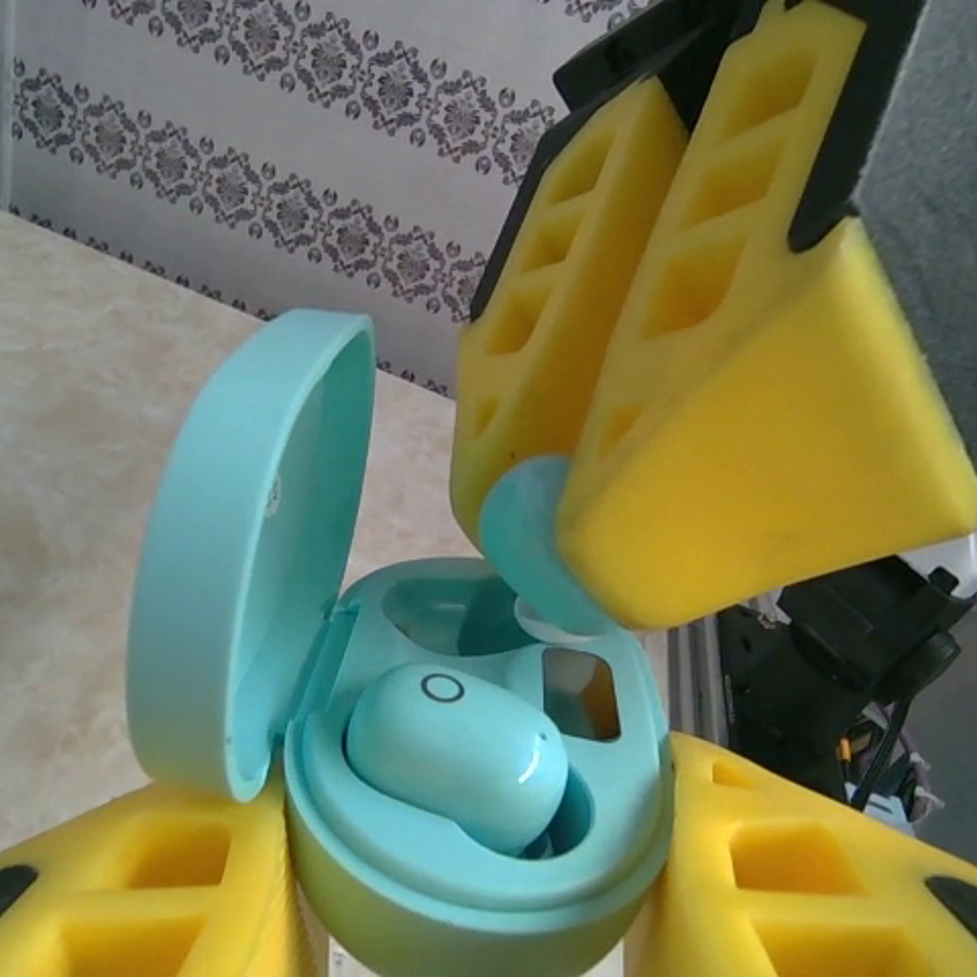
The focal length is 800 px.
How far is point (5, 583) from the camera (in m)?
0.393
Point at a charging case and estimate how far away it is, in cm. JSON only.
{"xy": [345, 866], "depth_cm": 6.6}
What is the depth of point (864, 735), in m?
0.514
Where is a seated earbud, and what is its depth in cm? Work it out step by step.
Position in the image: (454, 760)
Endpoints: (361, 697), (561, 802)
Size in the image = sqrt((561 - 361)^2 + (802 - 697)^2) = 226 px
Physical size: about 2.1 cm
Depth = focal length * physical size / size in the image = 800 * 2.1 / 226 = 7.4 cm
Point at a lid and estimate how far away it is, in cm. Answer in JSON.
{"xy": [231, 572], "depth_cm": 5.6}
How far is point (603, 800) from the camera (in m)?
0.074
